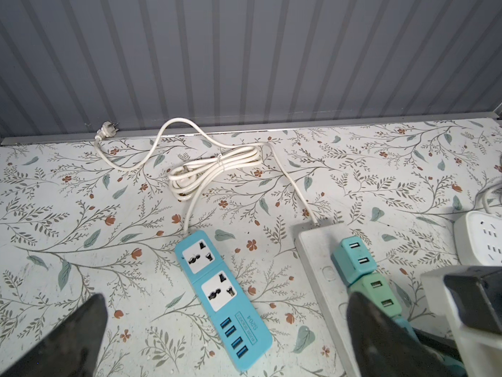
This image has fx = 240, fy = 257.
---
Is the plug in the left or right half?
right

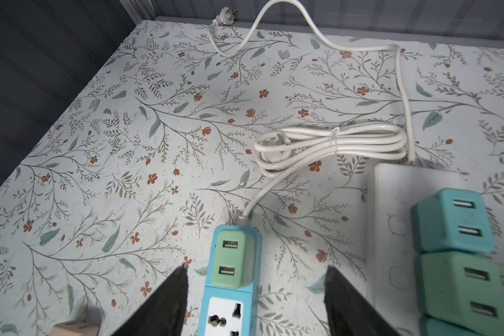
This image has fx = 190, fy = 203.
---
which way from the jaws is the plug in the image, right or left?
right

